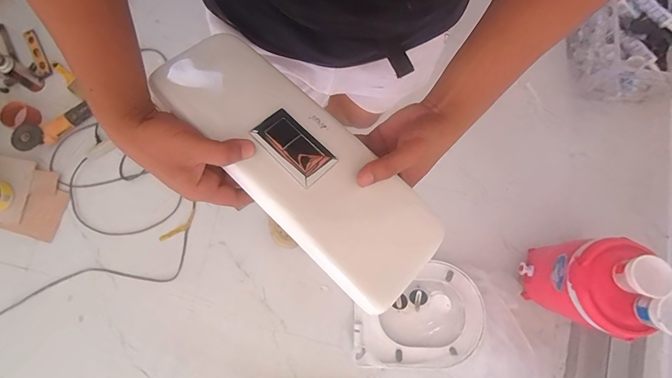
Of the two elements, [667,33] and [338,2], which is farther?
[667,33]

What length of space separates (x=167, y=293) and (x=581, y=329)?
1.342 meters

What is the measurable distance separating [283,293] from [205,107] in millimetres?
969

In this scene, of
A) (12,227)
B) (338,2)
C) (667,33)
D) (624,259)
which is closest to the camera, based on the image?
(338,2)

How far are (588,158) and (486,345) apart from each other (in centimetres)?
73.3

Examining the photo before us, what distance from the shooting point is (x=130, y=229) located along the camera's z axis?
4.111ft

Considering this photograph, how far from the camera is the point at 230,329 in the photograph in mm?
1203

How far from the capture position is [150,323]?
118.3 centimetres

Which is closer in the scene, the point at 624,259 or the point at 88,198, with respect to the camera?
the point at 624,259

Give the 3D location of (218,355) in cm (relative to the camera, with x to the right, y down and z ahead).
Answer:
(-37.8, 52.4, 117.6)

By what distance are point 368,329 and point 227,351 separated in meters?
0.455

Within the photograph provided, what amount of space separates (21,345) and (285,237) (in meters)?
0.926

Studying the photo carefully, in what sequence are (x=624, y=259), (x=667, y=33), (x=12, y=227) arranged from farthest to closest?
(x=667, y=33)
(x=12, y=227)
(x=624, y=259)

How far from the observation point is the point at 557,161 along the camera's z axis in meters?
1.389

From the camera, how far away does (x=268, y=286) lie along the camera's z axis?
1.257 meters

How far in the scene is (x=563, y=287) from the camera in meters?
1.048

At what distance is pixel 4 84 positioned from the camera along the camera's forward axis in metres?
1.227

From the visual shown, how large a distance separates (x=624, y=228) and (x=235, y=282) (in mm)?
1258

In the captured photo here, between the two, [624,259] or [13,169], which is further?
[13,169]

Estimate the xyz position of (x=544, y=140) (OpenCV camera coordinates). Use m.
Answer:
(0.736, -0.180, 1.399)

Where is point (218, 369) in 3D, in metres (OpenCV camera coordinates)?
(-0.374, 0.562, 1.164)

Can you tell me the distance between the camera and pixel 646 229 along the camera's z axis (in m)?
1.327

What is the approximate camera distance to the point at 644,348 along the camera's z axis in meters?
1.301
